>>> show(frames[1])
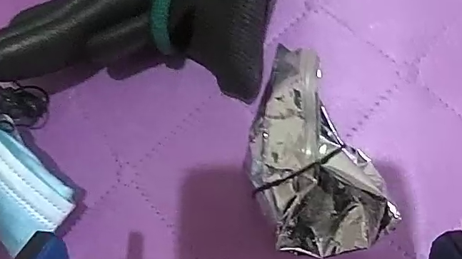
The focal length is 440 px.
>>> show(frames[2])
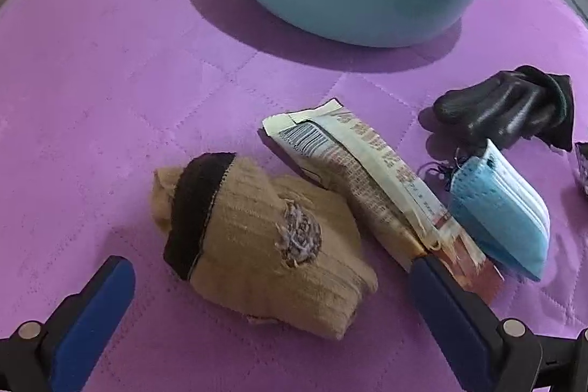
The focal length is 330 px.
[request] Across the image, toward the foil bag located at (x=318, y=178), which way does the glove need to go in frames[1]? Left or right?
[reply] Right
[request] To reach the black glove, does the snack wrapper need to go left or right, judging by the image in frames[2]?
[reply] Right
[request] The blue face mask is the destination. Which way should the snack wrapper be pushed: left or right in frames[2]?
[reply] Right
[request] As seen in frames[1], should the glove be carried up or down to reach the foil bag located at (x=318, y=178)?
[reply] Down
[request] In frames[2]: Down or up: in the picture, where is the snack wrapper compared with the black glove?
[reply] Down
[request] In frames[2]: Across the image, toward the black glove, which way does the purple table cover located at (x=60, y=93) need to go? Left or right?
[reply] Right
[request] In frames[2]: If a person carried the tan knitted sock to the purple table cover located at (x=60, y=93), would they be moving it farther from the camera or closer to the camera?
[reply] Farther
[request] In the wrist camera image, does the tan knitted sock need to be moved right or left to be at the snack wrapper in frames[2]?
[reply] Right
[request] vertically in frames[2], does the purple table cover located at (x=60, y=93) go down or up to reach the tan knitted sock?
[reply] Down
